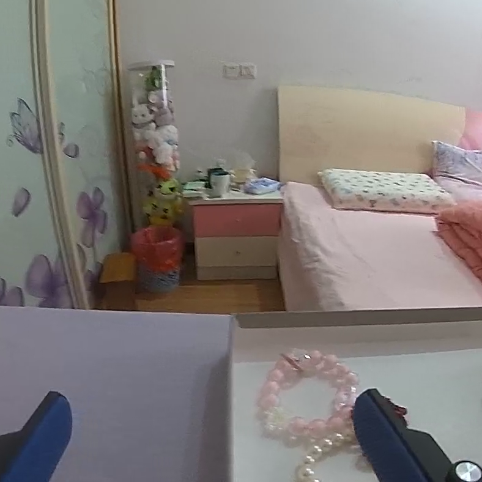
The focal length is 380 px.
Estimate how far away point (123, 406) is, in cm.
26.8
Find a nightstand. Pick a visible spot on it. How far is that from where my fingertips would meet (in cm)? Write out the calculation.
Where the fingertips would meet: at (213, 394), depth: about 13.1 cm
Nightstand: at (237, 229), depth: about 187.3 cm
Ahead = object depth - fingertip depth = 187.3 - 13.1 = 174.2 cm
Right of the fingertips: about 11.9 cm
Down from the fingertips: about -37.4 cm
Distance = sqrt(ahead^2 + right^2 + down^2) = sqrt(174.2^2 + 11.9^2 + (-37.4)^2) = 178.6 cm
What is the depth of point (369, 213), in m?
1.562
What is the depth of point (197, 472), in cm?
21.7
